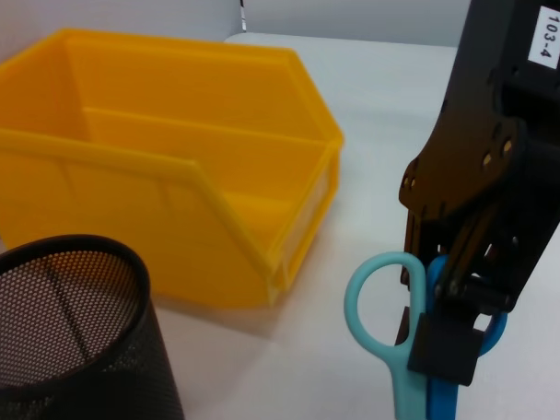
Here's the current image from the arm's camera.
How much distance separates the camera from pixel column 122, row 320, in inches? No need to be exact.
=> About 11 inches
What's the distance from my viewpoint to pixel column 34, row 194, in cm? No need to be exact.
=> About 33 centimetres
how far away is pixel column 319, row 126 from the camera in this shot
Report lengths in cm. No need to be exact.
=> About 38 centimetres
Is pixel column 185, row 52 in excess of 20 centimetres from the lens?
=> Yep
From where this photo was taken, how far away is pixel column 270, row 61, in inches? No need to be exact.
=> About 14 inches
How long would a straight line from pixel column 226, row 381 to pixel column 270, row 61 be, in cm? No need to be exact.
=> About 20 centimetres
